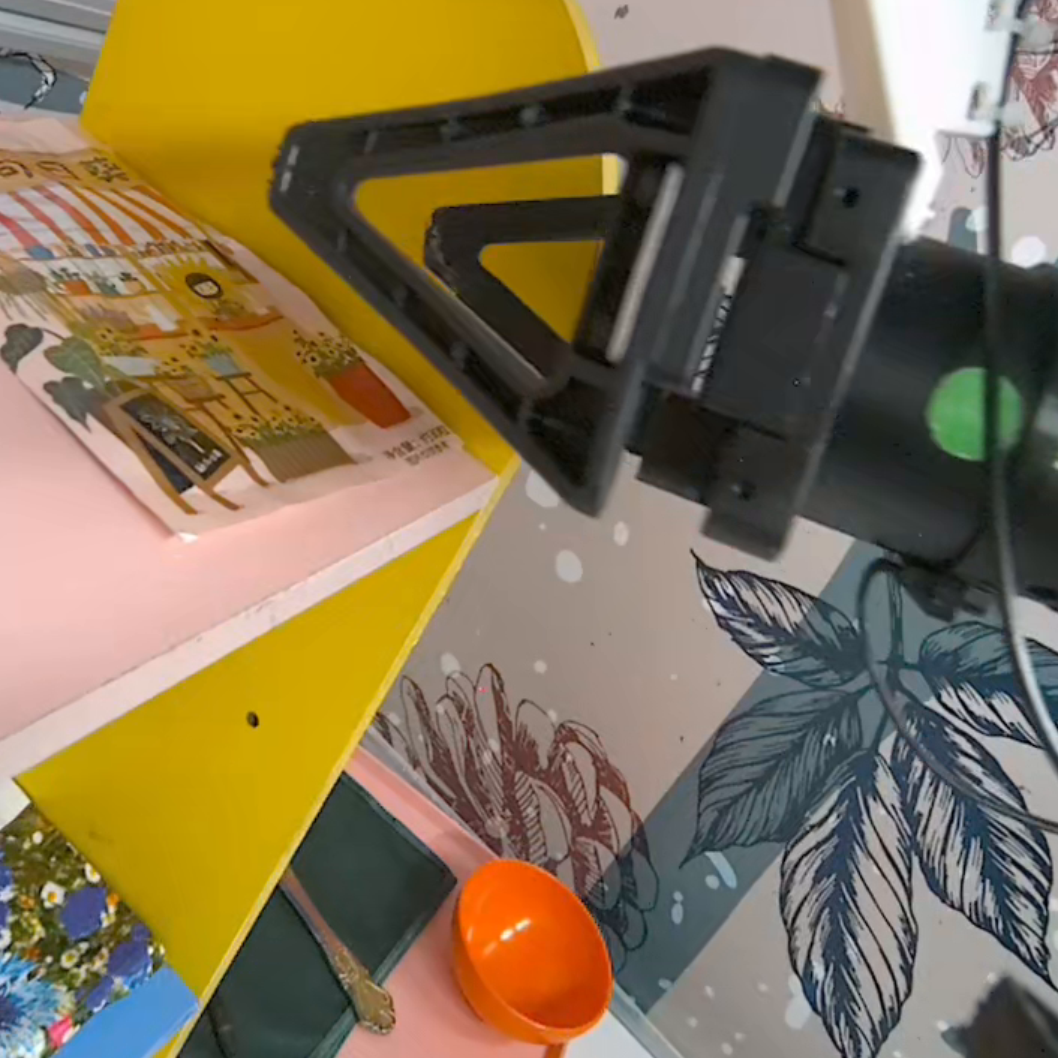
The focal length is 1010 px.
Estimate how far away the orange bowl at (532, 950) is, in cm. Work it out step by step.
Real size ≈ 10.2 cm
Edge pixels: (454, 952), (607, 952)
Size in pixels = 607 − 454 = 153 px
Depth = focal length × real size / size in pixels = 1010 × 10.2 / 153 = 67.3 cm
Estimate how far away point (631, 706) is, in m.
0.760
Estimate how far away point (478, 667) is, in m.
0.824
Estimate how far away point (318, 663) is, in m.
0.359
